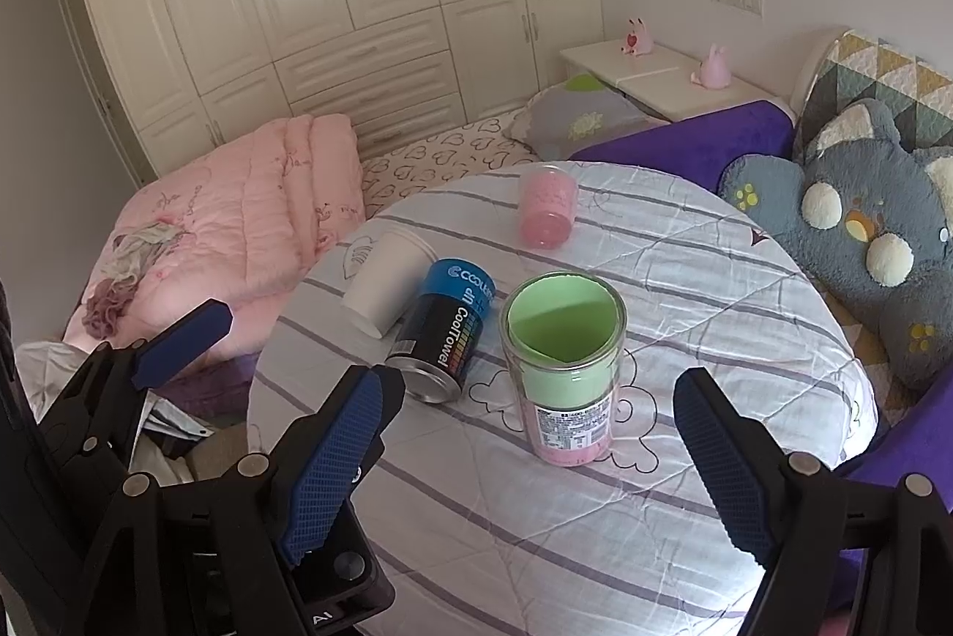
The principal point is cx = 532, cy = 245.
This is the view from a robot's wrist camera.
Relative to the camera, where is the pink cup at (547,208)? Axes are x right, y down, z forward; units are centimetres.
(2.2, -4.7, 43.8)
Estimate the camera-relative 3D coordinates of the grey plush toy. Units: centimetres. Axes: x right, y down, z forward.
(61.8, -6.2, 61.6)
